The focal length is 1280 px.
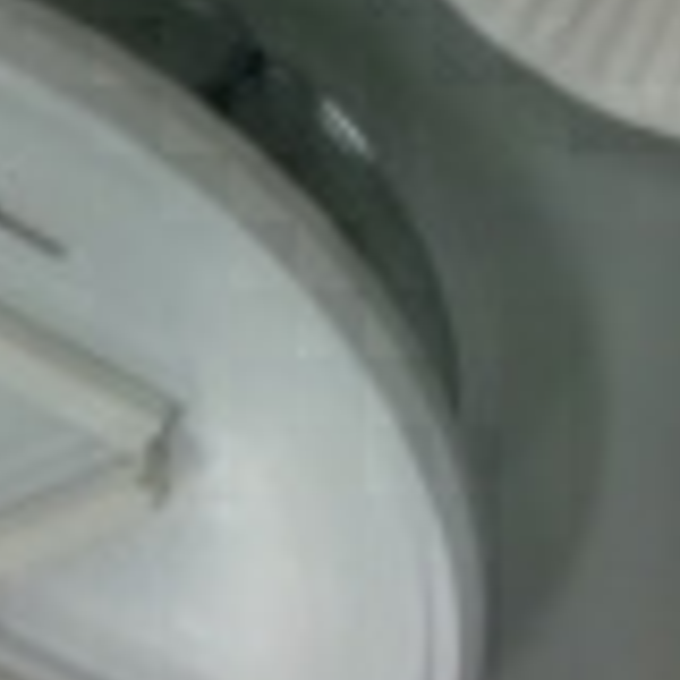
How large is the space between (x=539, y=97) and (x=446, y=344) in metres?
0.068

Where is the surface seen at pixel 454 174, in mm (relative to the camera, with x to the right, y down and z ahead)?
(28, -40, 312)

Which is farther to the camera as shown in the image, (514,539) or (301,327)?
(514,539)

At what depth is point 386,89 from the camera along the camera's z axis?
0.304 metres

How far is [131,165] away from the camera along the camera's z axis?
21.9cm

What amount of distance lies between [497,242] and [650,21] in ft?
0.220

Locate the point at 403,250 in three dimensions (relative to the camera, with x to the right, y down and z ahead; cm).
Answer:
(1.6, -2.2, 32.0)

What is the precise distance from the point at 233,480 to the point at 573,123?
11.8 cm

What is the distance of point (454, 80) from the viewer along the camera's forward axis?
0.986 feet

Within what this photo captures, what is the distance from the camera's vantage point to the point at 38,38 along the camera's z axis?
0.715ft

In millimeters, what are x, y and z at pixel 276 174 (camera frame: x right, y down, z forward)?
(-11, -30, 232)

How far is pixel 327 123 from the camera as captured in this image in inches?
12.21

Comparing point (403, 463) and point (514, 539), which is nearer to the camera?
point (403, 463)

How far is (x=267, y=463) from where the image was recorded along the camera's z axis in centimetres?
25.1

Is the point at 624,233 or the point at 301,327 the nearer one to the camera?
the point at 301,327

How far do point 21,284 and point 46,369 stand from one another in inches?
0.66

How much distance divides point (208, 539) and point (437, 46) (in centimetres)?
12.4

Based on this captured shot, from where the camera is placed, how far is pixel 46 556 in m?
0.256

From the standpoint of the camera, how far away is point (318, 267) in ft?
0.743

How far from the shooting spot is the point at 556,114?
11.82 inches

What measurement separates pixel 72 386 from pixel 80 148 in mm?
48
